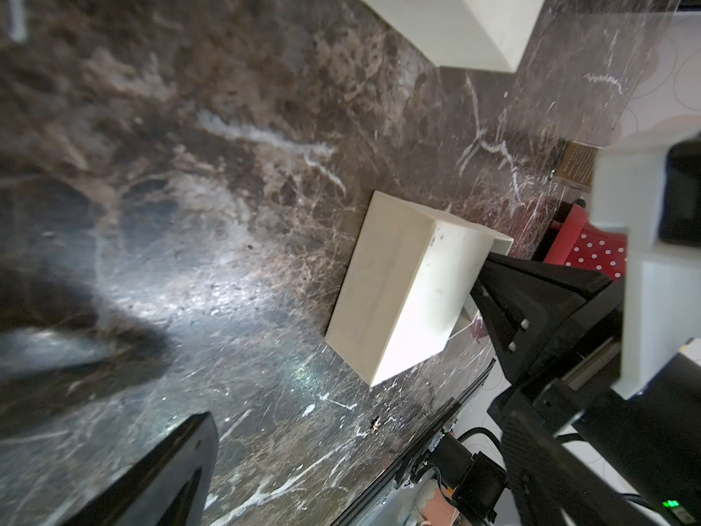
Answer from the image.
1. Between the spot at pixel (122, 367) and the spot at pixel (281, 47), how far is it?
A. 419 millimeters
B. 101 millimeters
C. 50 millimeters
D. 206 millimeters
B.
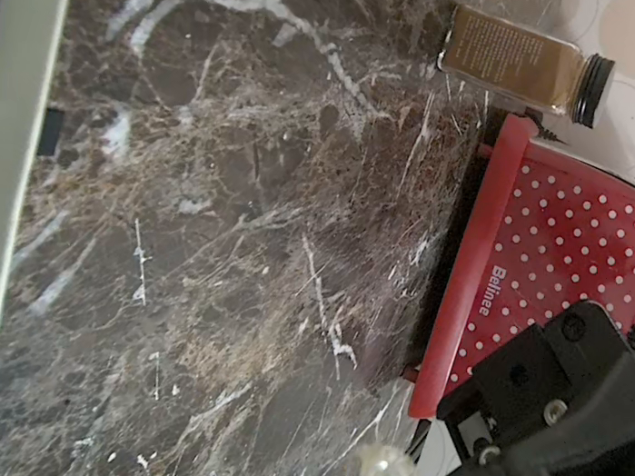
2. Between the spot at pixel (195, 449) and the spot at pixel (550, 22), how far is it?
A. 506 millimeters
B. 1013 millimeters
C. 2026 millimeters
A.
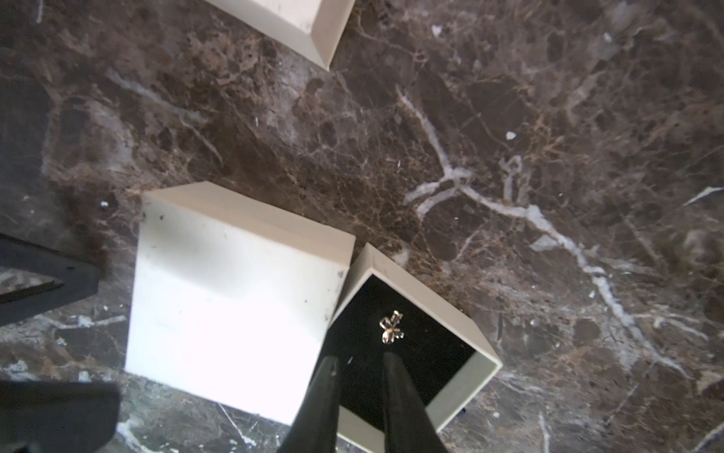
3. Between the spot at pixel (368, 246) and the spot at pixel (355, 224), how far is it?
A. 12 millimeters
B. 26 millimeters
A.
